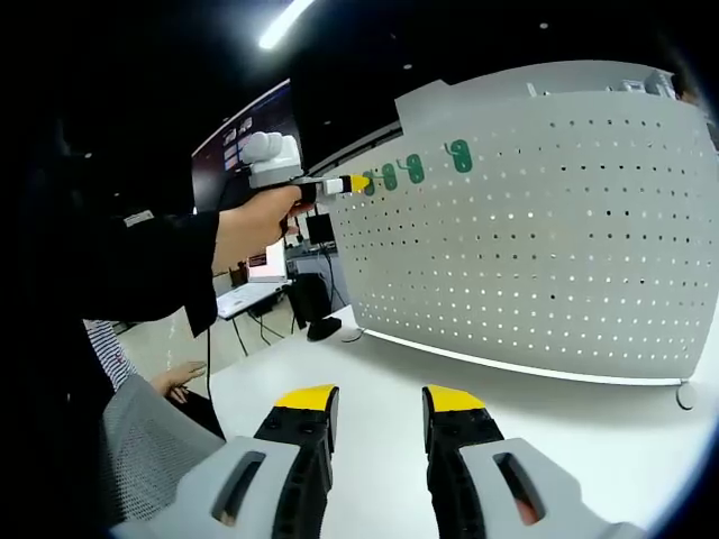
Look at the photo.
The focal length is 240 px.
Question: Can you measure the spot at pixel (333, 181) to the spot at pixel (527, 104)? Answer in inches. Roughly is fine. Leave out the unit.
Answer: 11

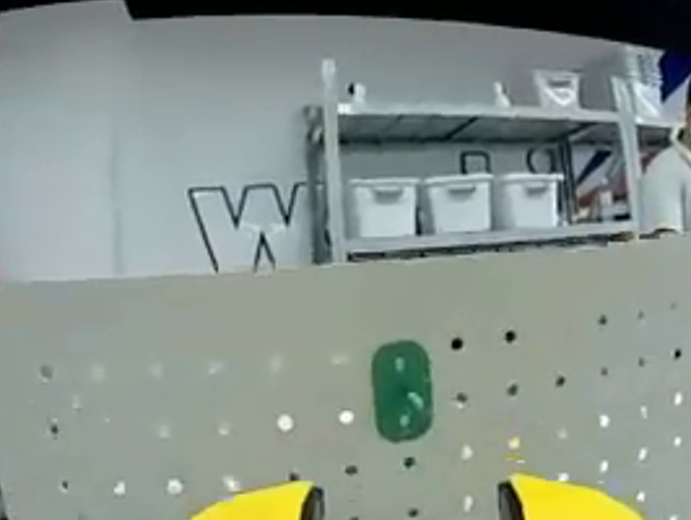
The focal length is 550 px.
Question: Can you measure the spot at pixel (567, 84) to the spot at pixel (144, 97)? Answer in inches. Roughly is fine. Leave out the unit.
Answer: 87

